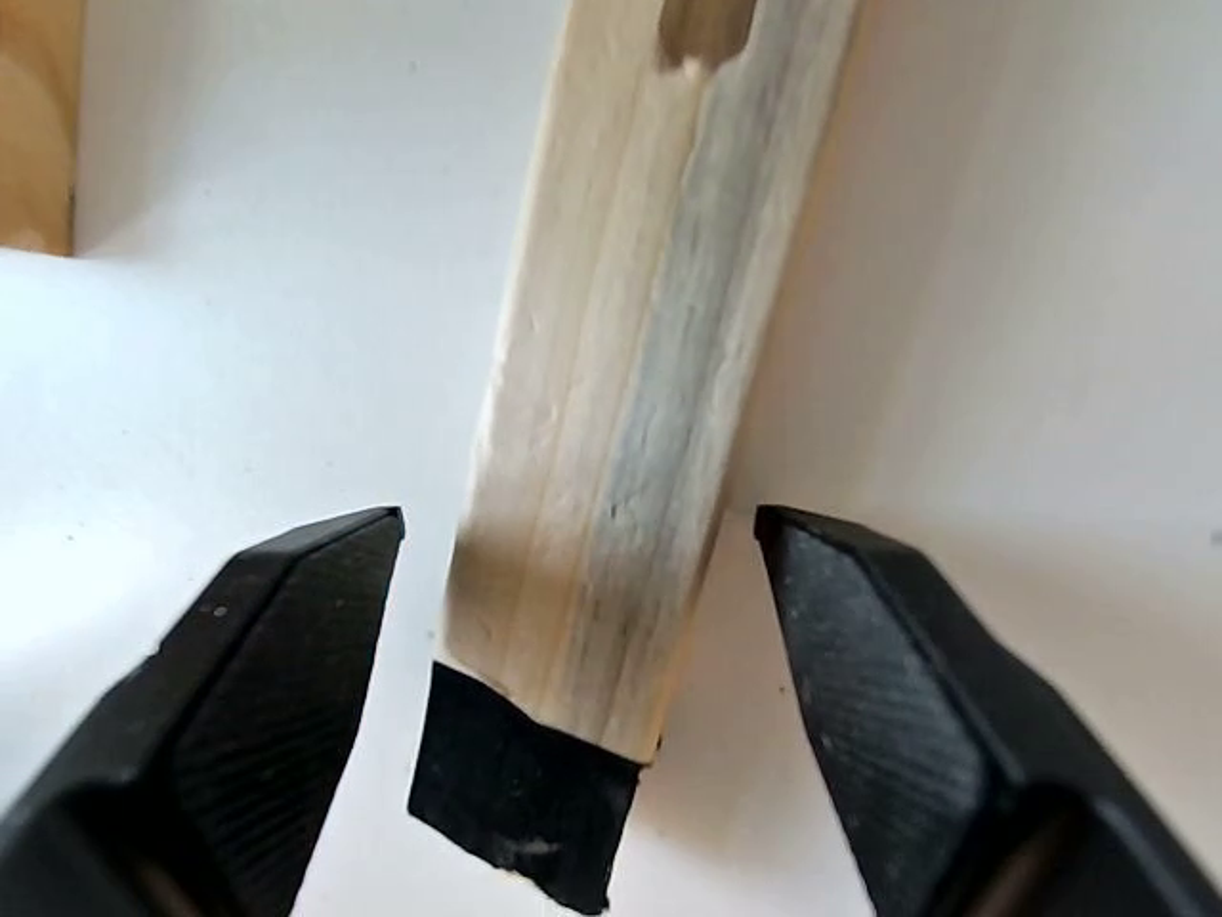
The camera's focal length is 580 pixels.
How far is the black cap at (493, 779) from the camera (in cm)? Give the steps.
Actual span: about 3.7 cm
Opposite edges: (423, 743), (618, 844)
Span in the image = sqrt((618 - 423)^2 + (844 - 743)^2) = 220 px
Depth = focal length * actual span / span in the image = 580 * 3.7 / 220 = 9.8 cm
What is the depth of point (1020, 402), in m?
0.083
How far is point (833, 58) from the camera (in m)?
0.073
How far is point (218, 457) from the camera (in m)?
0.125
